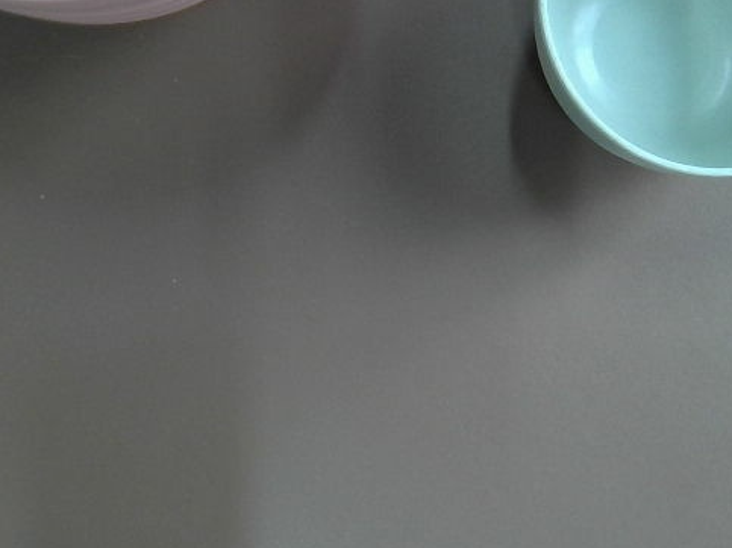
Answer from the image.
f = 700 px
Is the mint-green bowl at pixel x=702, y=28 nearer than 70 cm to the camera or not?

yes

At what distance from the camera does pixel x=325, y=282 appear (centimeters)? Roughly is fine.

31 cm

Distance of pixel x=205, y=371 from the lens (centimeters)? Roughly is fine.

31 cm

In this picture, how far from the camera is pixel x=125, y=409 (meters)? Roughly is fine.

0.30 m

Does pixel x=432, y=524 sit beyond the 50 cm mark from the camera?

no

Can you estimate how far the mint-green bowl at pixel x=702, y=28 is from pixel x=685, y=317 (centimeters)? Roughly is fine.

13 cm

